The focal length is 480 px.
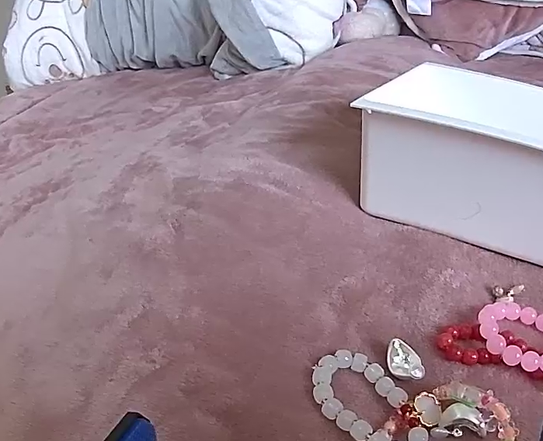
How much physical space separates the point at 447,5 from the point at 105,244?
2.729ft

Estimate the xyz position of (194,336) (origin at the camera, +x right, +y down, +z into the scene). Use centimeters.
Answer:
(-4.2, 6.1, 24.9)

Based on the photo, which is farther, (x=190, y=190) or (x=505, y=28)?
(x=505, y=28)

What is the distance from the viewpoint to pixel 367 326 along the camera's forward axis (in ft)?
0.916

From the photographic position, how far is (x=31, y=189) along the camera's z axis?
1.800 feet

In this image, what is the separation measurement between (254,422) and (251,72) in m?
0.749

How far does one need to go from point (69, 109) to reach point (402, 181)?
31.57 inches

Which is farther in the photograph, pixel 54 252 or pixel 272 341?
pixel 54 252

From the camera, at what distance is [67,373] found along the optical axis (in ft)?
0.733

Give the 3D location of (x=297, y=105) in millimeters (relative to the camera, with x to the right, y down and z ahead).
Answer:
(28, -137, 559)

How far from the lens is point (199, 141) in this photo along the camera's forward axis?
0.537 meters

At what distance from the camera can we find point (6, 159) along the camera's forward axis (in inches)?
27.98

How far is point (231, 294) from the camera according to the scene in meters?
0.278

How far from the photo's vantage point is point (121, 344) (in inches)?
9.43

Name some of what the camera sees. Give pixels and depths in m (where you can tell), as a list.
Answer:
- white bead bracelet (360, 405)
- pink bead bracelet (536, 339)
- small clear pendant (404, 359)
- empty white box (534, 182): 0.291 m

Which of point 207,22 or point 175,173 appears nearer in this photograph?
point 175,173

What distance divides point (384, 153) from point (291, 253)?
10.8 centimetres

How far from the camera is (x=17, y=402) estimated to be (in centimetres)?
20.6
